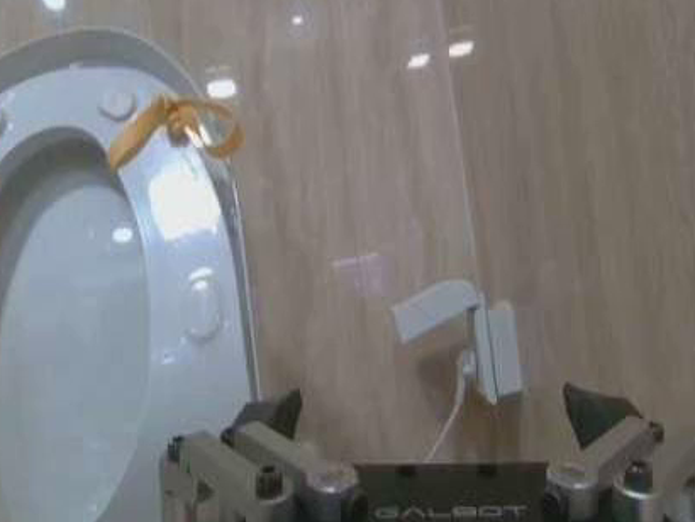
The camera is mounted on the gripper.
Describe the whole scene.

A white toilet with an orange-yellow strap tied to its seat is on the left, in front of a shiny surface with a wood-grain look. A white fixture with a thin pale cord is to the right of it. The two fingers of a robotic gripper reach in from the bottom edge.

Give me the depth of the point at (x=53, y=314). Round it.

Close to 57 cm.

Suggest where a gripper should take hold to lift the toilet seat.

By the strap tied to it.

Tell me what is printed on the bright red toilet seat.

The toilet seat is white, not red, and no printing can be seen on it.

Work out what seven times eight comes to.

Seven times eight is fifty-six.

